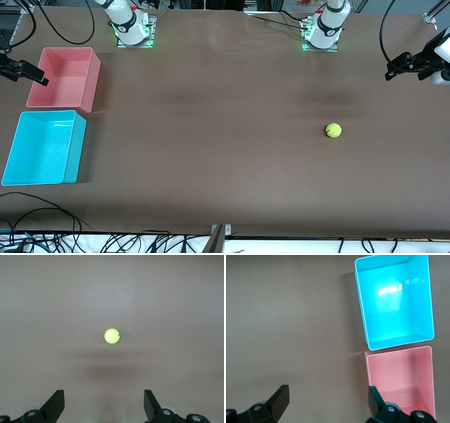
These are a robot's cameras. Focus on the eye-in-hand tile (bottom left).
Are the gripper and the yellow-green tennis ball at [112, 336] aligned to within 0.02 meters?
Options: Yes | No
No

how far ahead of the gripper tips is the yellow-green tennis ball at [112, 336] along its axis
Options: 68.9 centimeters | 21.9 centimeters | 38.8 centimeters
38.8 centimeters

